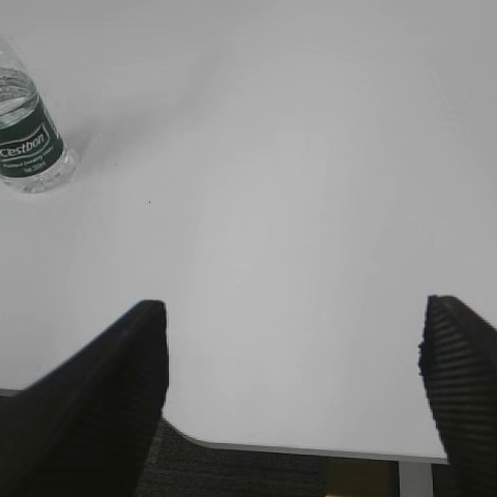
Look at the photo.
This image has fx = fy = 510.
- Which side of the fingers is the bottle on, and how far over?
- Best guess: 8.1 in to the left.
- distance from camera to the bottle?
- Somewhere near 15.0 in.
